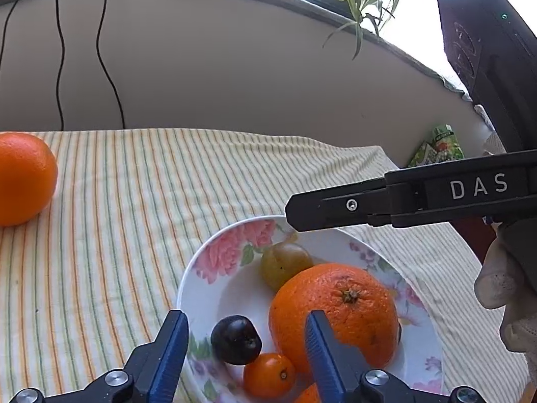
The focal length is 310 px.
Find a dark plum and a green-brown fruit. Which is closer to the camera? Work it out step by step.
Dark plum: at (235, 339), depth ≈ 13.6 cm
Green-brown fruit: at (285, 263), depth ≈ 19.0 cm
Depths: 13.6 < 19.0
Answer: dark plum
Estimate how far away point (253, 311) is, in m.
0.189
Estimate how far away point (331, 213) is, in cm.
13.0
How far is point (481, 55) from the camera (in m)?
0.094
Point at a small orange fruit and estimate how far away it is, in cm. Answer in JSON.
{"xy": [269, 375], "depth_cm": 13.5}
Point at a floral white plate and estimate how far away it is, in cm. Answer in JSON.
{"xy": [225, 250], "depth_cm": 19.1}
